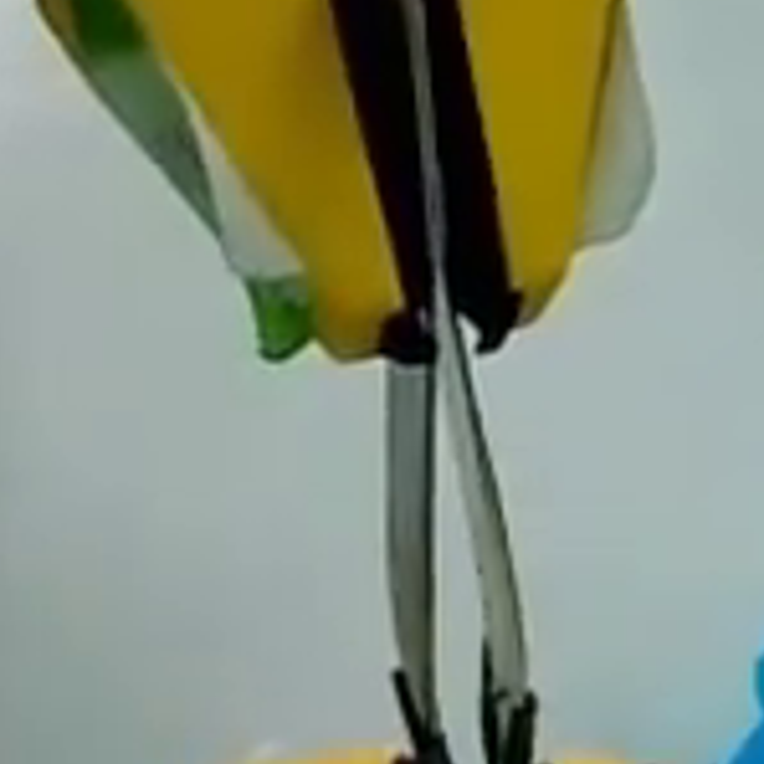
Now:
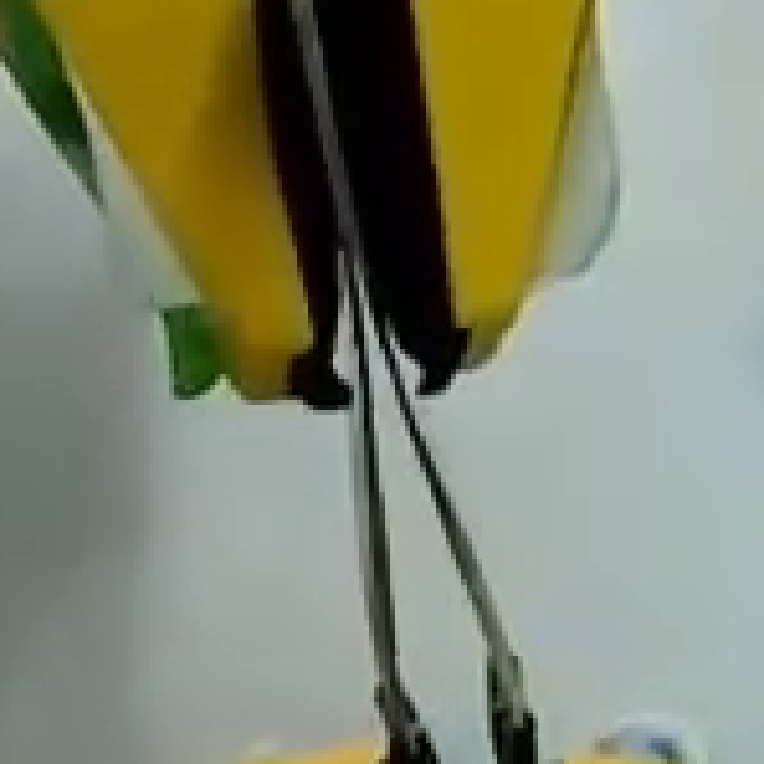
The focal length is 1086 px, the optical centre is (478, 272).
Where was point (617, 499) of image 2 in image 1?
out of view
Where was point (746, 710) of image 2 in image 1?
out of view
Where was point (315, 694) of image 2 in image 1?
out of view
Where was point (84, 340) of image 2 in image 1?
out of view
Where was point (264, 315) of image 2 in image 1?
moved
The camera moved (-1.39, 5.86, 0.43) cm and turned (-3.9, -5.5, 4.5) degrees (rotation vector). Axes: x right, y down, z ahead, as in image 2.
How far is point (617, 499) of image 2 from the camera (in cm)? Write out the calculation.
Same point in image 1: out of view, so can't triangulate
Depth ~ 17.4 cm
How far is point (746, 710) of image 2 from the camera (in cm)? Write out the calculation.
Same point in image 1: out of view, so can't triangulate
Depth ~ 14.6 cm
